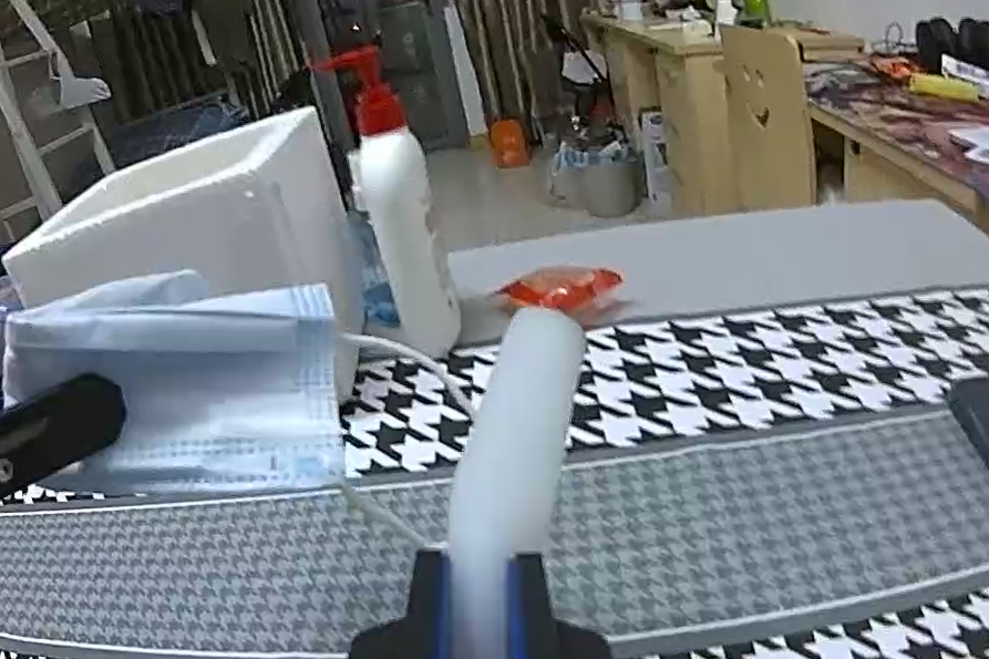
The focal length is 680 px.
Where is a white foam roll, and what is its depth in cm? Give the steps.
Pixel: (515, 419)
Edge pixels: (448, 501), (553, 520)
Apparent span = √((553 - 448)² + (520 - 501)²) = 107 px
Actual span ≈ 2.1 cm
Distance from the camera = focal length · actual span / apparent span = 680 · 2.1 / 107 = 13.3 cm
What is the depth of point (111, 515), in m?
0.365
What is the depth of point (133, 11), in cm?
316.4
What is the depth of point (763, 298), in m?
0.425
